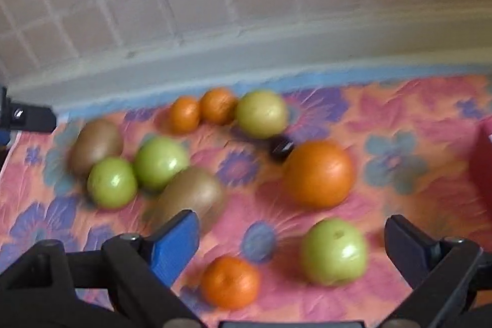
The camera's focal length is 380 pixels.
1. Given a maximum jaw aperture of 9 cm, is the yellow-green fruit near <262, 112> narrow enough to be grasped between the jaws?
Yes
2. What should the robot do to move the dark cherry near <276, 148> to where the yellow-green fruit near <262, 112> is? Give the distances along the camera's left/right, up/down and forward/back. In centimeters, please.
Left: 1.3 cm, then up: 3.2 cm, then forward: 0.8 cm
3. Up or down in the image: which way must the green fruit near <335, 248> move to reach the yellow-green fruit near <262, 112>?
Up
